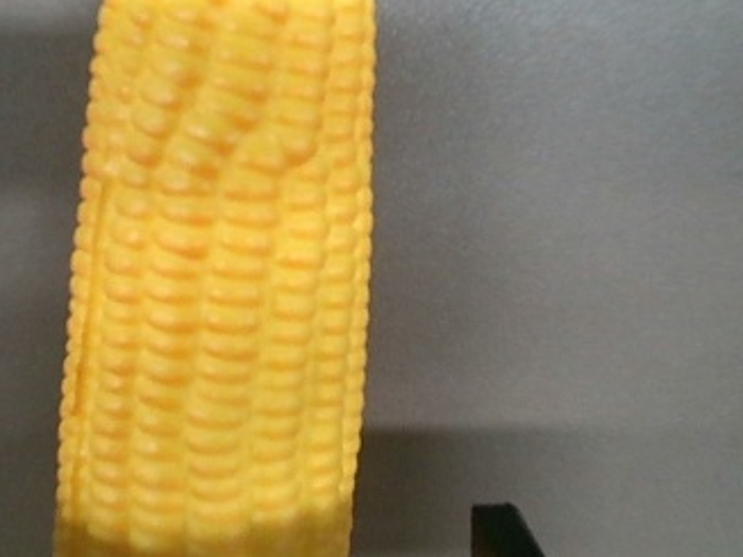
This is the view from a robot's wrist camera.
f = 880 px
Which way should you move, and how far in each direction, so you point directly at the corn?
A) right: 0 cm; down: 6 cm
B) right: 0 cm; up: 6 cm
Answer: B)
